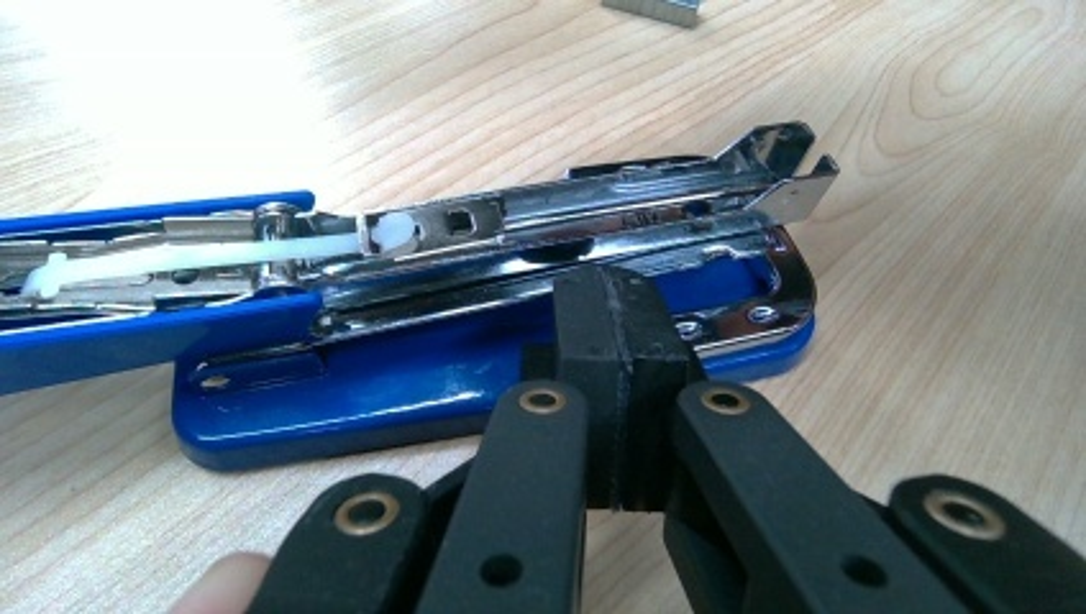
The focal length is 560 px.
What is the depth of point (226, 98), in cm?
16.0
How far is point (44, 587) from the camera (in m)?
0.090
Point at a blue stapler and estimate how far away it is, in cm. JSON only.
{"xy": [341, 326], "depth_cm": 9.9}
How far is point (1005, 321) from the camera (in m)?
0.142
